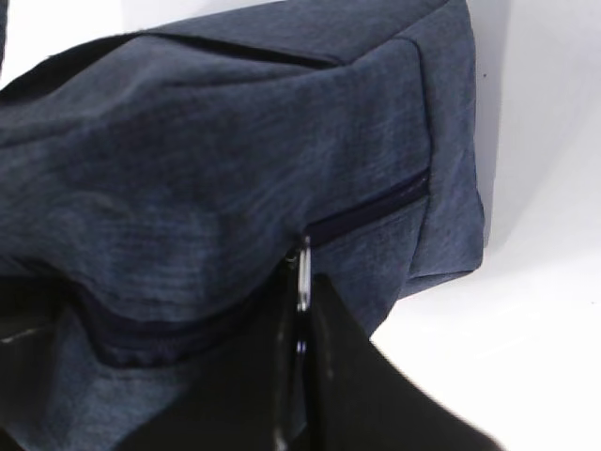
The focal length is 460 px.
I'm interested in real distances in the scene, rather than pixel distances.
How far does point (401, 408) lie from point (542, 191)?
19.6 centimetres

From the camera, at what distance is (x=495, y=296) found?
0.252m

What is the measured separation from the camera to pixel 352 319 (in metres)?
0.093

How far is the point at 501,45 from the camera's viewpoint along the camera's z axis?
0.731 feet

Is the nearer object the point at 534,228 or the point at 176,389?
the point at 176,389

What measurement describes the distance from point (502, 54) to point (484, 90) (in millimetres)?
18

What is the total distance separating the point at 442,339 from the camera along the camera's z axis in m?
0.274

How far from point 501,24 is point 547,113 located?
0.047 meters

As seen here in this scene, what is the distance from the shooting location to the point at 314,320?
93mm

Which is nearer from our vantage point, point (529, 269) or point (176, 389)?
point (176, 389)

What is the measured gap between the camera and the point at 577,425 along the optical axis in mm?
242

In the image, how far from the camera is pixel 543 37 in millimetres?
212

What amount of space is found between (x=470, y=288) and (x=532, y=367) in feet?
0.167

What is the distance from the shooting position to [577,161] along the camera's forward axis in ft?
0.709

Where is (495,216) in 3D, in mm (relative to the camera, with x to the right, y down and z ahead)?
(101, 4, 242)

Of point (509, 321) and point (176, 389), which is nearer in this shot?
point (176, 389)

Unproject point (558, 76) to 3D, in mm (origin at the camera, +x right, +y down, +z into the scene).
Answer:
(117, -60, 213)

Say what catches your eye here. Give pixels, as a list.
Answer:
- zipper [371, 211]
